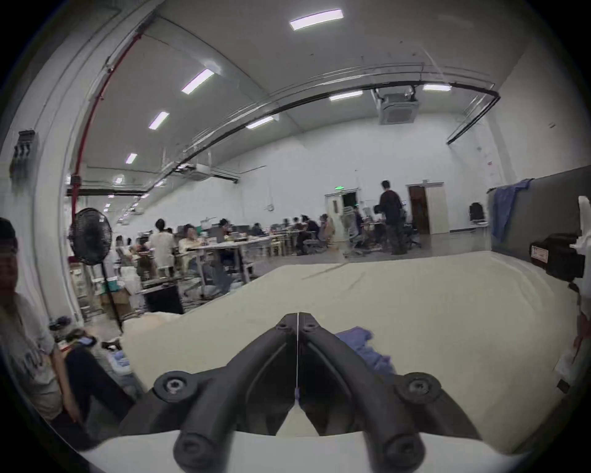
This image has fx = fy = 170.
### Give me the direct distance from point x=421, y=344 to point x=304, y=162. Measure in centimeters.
roughly 811.1 cm

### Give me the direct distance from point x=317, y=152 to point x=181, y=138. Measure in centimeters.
roughly 591.5 cm

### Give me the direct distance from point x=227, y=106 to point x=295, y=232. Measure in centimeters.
roughly 481.7 cm

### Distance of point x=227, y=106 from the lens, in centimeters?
Roughly 443.5 cm from the viewpoint.

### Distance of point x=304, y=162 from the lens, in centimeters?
Somewhere near 755.8 cm.

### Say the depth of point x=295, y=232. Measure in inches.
It's roughly 210.5 in from the lens.

